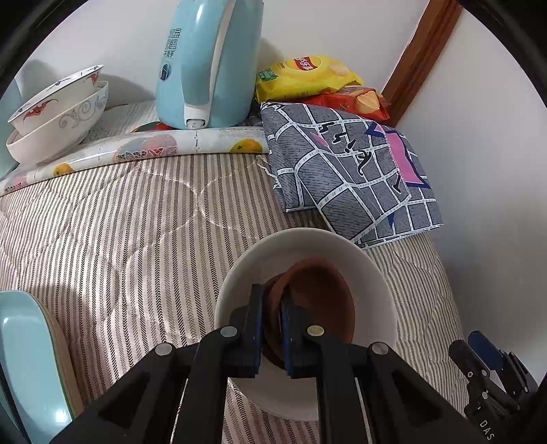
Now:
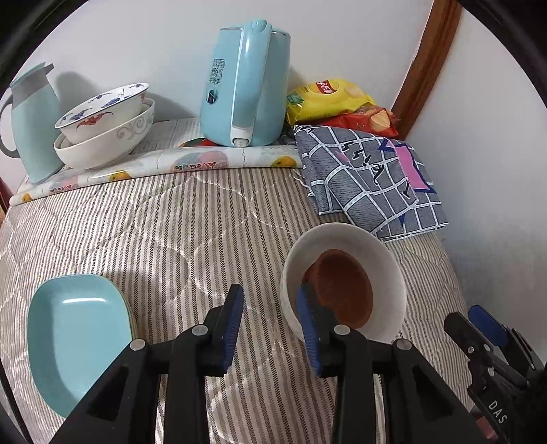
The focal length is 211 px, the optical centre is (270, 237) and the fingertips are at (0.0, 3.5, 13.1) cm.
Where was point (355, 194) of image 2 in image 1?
[333, 186]
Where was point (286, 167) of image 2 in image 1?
[249, 152]
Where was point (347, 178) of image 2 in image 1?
[324, 165]
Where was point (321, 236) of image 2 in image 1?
[285, 244]
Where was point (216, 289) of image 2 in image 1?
[148, 309]
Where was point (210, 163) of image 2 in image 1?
[156, 149]
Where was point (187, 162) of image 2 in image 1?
[130, 149]
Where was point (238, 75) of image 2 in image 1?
[186, 40]
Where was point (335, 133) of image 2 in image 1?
[311, 111]
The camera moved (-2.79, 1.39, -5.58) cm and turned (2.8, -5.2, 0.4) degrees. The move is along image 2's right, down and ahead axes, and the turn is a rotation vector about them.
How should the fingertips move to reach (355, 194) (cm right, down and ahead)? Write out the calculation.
Same point in image 1: (333, 186)
Lens distortion: small
Without the rotation = (333, 186) rotated by (-2.8, 5.2, -0.4) degrees = (353, 195)
Disparity in x = 353 - 355 = -2 px, too small to triangulate
Depth ~ 22.5 cm
Right of the camera ~ 9.8 cm
Down from the camera ~ -5.0 cm
From the fingertips = (right, down, depth) - fingertips = (9.8, -5.0, 22.5) - (0.0, 3.5, 13.1) = (9.8, -8.5, 9.4) cm
Would closing now pinch that exact spot? no
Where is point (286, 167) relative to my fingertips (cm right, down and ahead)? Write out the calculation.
Same point in image 1: (249, 152)
Lens distortion: too large to triangulate
Depth ~ 30.5 cm
Right of the camera ~ 2.4 cm
Down from the camera ~ -10.6 cm
From the fingertips = (right, down, depth) - fingertips = (2.4, -10.6, 30.5) - (0.0, 3.5, 13.1) = (2.4, -14.1, 17.4) cm
Would closing now pinch that exact spot? no
